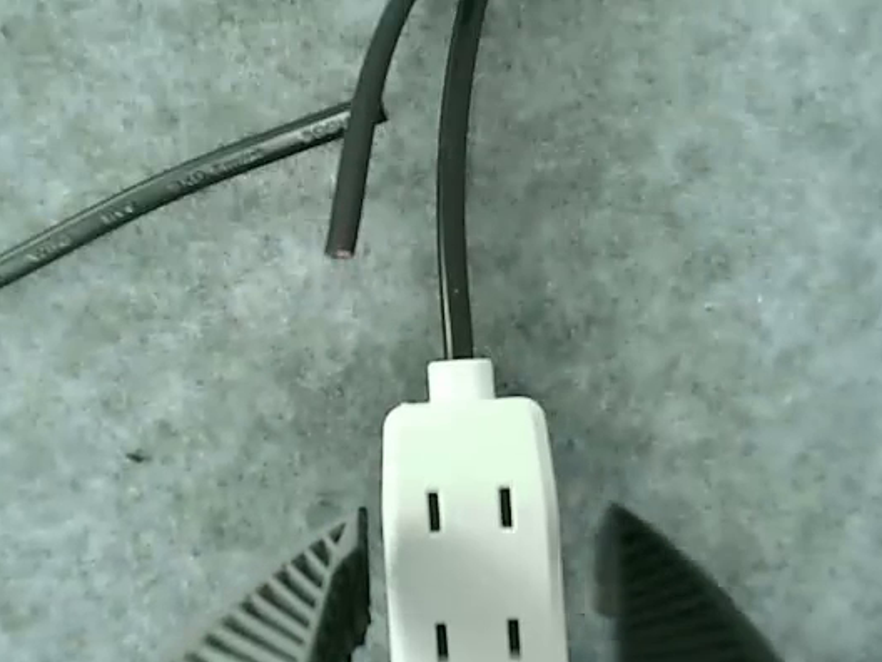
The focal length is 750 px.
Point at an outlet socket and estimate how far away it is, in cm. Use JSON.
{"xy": [471, 575], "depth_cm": 12.7}
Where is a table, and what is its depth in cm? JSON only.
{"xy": [785, 249], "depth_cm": 15.2}
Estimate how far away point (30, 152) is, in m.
0.147
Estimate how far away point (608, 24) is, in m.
0.153
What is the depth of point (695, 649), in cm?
9.1
